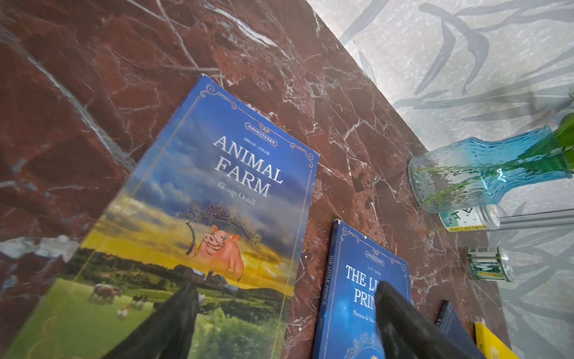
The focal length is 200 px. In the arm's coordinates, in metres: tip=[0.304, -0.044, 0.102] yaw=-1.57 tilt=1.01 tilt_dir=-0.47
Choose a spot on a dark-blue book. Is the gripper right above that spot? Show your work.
Dark-blue book: at (449, 323)
Where the gripper would land: (227, 282)
Offset right in the picture ≈ 0.411 m
Offset up in the picture ≈ -0.077 m
Picture right, in the arm's axes = (cos(yaw), sin(yaw)) = (cos(-1.57), sin(-1.57)) = (0.001, -1.000)
Picture up, in the arm's axes = (-sin(yaw), cos(yaw)) = (1.000, 0.001)
Move = offset right × picture right + offset up × picture up = 0.411 × (0.001, -1.000) + (-0.077) × (1.000, 0.001) = (-0.077, -0.411) m
New position = tip + move = (0.304, -0.044) + (-0.077, -0.411) = (0.227, -0.455) m
Distance to move = √((-0.077)² + (-0.411)²) = 0.418 m
Lined up (within 0.02 m)? 0.418 ≥ 0.02, so no
